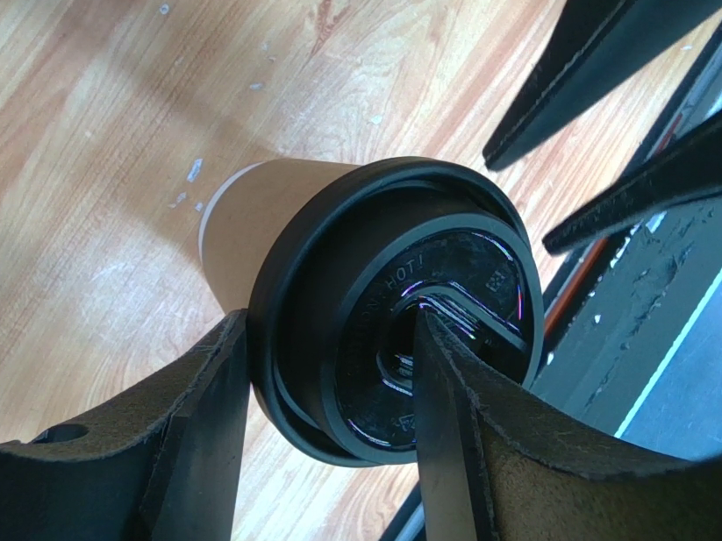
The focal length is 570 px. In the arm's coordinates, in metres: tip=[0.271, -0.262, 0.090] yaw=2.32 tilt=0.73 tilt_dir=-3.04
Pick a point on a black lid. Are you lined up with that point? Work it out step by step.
Black lid: pixel (357, 266)
Going straight down, the gripper lands at: (330, 331)
Error right in the picture ~ -0.002 m
Error up in the picture ~ 0.023 m
Picture right, in the arm's axes = (cos(yaw), sin(yaw)) = (cos(2.32), sin(2.32)) = (-0.681, 0.732)
Picture up, in the arm's axes = (-sin(yaw), cos(yaw)) = (-0.732, -0.681)
Move = error right * picture right + error up * picture up = -0.002 * (-0.681, 0.732) + 0.023 * (-0.732, -0.681) = (-0.015, -0.017) m
Goal = tip + move = (0.271, -0.262) + (-0.015, -0.017) = (0.256, -0.279) m
Distance to move = sqrt((-0.015)**2 + (-0.017)**2) = 0.023 m
Lined up (within 0.02 m)? 0.023 >= 0.02, so no
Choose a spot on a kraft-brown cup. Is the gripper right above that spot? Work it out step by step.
Kraft-brown cup: pixel (259, 220)
Going straight down, the gripper lands at: (330, 331)
Error right in the picture ~ -0.007 m
Error up in the picture ~ 0.023 m
Picture right, in the arm's axes = (cos(yaw), sin(yaw)) = (cos(2.32), sin(2.32)) = (-0.681, 0.732)
Picture up, in the arm's axes = (-sin(yaw), cos(yaw)) = (-0.732, -0.681)
Move = error right * picture right + error up * picture up = -0.007 * (-0.681, 0.732) + 0.023 * (-0.732, -0.681) = (-0.012, -0.021) m
Goal = tip + move = (0.271, -0.262) + (-0.012, -0.021) = (0.259, -0.283) m
Distance to move = sqrt((-0.012)**2 + (-0.021)**2) = 0.024 m
Lined up (within 0.02 m)? 0.024 >= 0.02, so no
